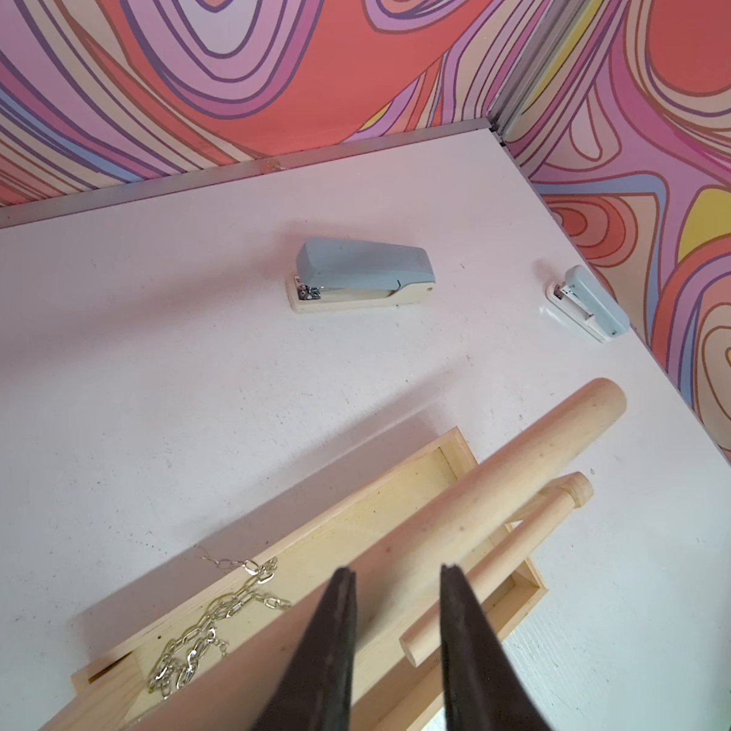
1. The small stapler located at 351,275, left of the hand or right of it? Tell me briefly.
Confirmed: left.
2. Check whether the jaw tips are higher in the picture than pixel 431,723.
Yes.
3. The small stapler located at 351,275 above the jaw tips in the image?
Yes.
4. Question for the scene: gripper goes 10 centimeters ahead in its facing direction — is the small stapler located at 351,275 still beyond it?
yes
